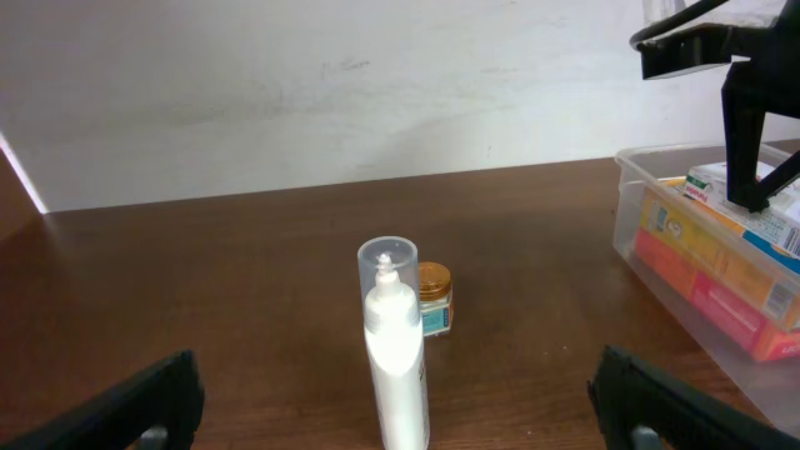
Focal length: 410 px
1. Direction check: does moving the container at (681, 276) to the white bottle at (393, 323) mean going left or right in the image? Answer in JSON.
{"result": "left"}
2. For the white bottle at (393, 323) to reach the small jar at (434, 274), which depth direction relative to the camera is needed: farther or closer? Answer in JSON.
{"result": "farther"}
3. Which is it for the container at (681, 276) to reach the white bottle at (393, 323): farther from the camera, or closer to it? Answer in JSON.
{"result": "closer"}
